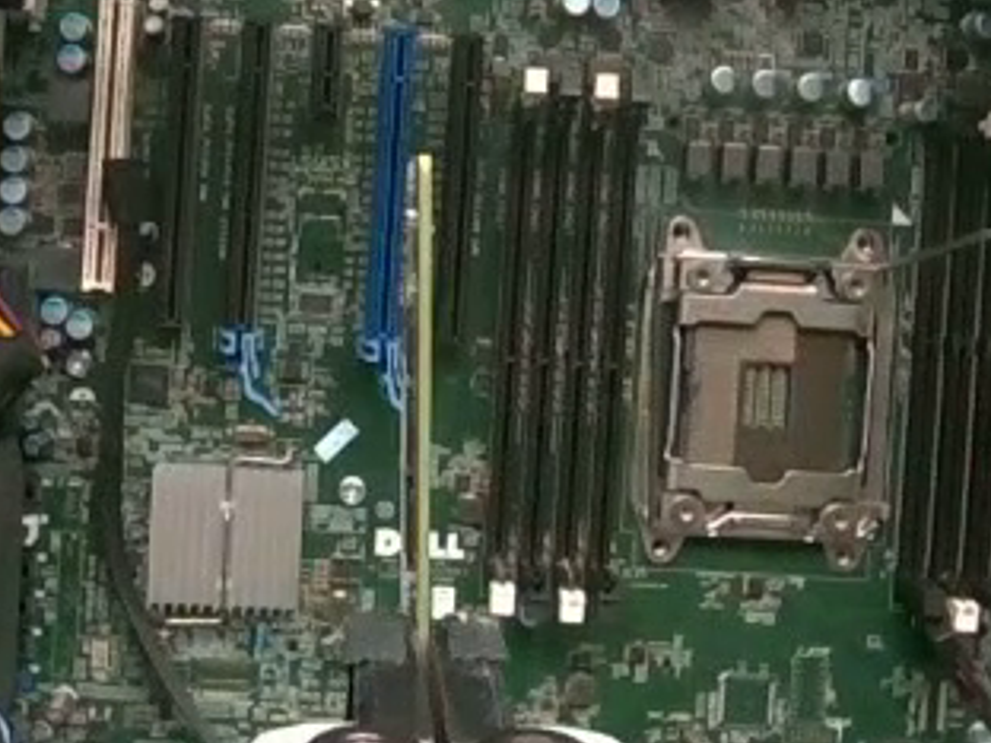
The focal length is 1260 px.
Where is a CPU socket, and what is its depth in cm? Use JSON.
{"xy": [767, 350], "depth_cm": 37.2}
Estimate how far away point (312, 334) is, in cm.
37.1
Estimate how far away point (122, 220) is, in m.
0.346
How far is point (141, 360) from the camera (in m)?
0.370
